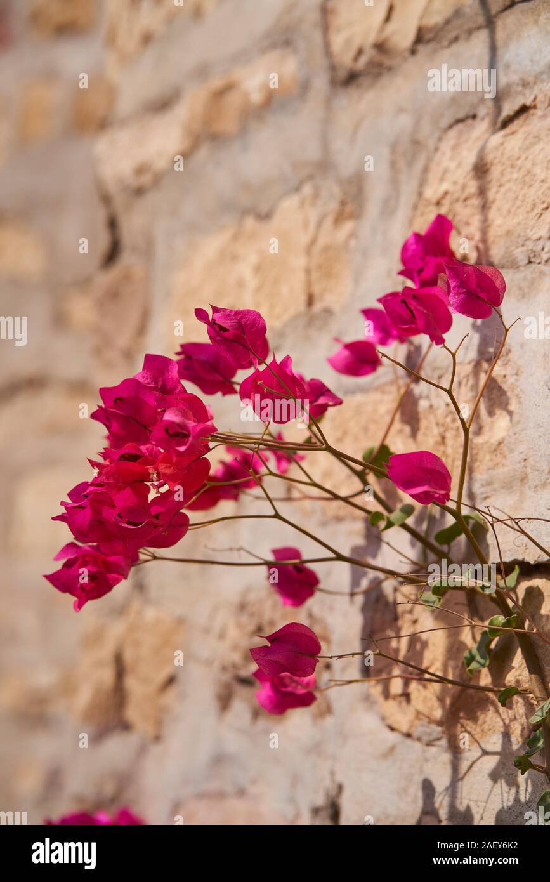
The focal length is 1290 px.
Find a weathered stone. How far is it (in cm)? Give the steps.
Location: (191, 122)
Opposite edges: (99, 174), (295, 61)
Apparent span = sqrt((295 - 99)**2 + (174 - 61)**2) = 226 px
True span ~ 16.5 cm
Distance from the camera = focal length * true span / apparent span = 1290 * 16.5 / 226 = 94.2 cm
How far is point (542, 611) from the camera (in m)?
0.612
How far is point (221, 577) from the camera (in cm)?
86.0
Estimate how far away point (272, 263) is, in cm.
83.8
